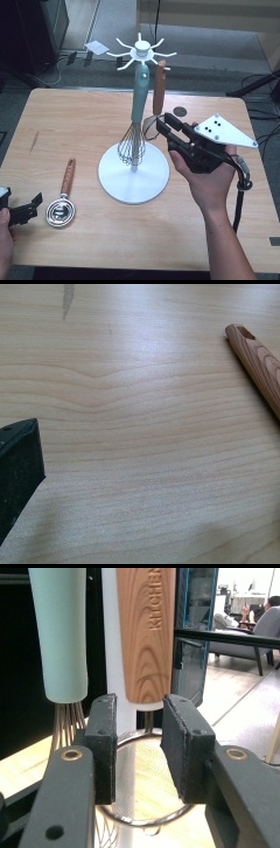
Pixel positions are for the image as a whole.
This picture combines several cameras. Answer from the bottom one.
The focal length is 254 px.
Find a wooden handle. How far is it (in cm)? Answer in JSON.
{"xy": [147, 632], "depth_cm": 11.1}
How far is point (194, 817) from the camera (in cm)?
41.0
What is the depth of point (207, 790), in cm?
7.7
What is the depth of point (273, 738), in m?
1.490
